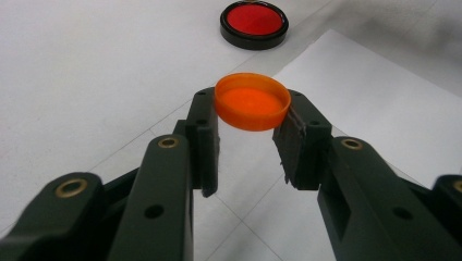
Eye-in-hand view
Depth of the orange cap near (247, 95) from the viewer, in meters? 0.11 m
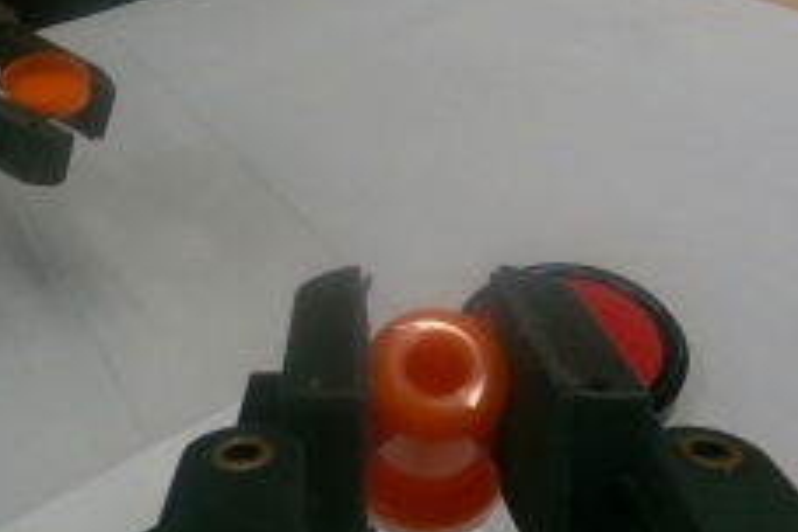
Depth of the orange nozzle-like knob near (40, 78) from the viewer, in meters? 0.24 m
